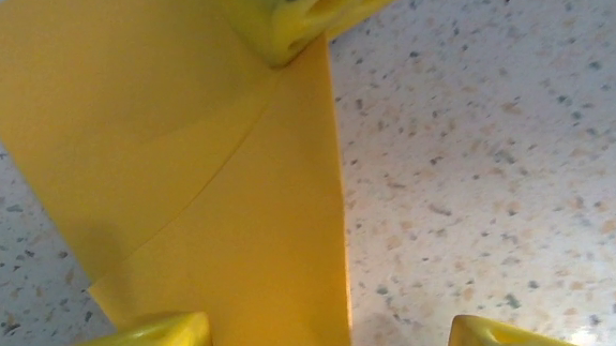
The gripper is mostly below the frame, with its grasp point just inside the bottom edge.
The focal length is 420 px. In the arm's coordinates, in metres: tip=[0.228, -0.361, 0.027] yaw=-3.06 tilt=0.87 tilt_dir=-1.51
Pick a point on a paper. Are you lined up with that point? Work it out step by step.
Paper: at (179, 159)
Going straight down, the gripper lands at: (327, 340)
Error right in the picture: about -0.044 m
Error up in the picture: about 0.049 m
Picture right, in the arm's axes = (cos(yaw), sin(yaw)) = (cos(-3.06), sin(-3.06)) = (-0.997, -0.082)
Picture up, in the arm's axes = (-sin(yaw), cos(yaw)) = (0.082, -0.997)
Move = error right * picture right + error up * picture up = -0.044 * (-0.997, -0.082) + 0.049 * (0.082, -0.997) = (0.048, -0.045) m
Target = tip + move = (0.228, -0.361) + (0.048, -0.045) = (0.276, -0.406) m
Distance to move = sqrt(0.048^2 + (-0.045)^2) = 0.066 m
Lined up (within 0.02 m)? 0.066 >= 0.02, so no
